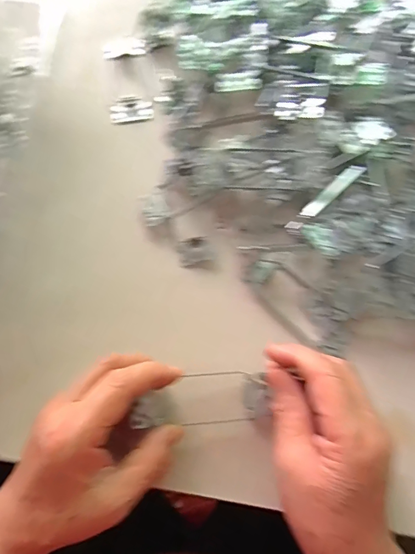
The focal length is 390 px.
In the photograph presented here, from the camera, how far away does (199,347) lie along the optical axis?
346 mm

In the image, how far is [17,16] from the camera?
0.375m

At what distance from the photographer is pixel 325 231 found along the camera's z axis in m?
0.317

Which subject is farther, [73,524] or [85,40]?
[85,40]

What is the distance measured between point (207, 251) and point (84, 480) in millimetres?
196

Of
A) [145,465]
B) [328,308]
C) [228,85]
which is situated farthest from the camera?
[228,85]

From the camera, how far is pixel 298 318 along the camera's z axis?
1.079 feet

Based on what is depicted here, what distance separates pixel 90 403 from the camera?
24.9cm

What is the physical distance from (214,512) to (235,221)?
37.5 cm

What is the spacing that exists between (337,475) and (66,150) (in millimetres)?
341

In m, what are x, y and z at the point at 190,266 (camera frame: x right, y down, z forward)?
(-0.015, -0.009, 0.347)

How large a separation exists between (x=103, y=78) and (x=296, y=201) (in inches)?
9.22

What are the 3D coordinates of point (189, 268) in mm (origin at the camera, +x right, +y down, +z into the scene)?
(-16, -8, 348)

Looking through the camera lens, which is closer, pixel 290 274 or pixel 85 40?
pixel 290 274

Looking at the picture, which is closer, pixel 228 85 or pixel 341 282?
pixel 341 282

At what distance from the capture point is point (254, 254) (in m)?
0.343

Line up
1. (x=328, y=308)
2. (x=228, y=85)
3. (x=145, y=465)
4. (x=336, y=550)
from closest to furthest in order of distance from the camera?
(x=336, y=550)
(x=145, y=465)
(x=328, y=308)
(x=228, y=85)

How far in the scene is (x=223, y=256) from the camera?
34.6 centimetres

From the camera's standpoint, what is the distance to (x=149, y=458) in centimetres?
26.3

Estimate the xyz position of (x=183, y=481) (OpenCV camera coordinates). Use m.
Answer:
(-0.018, 0.151, 0.290)

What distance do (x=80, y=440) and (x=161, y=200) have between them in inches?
8.20

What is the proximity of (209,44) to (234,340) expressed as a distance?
28.0 cm

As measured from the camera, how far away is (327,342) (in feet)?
1.057
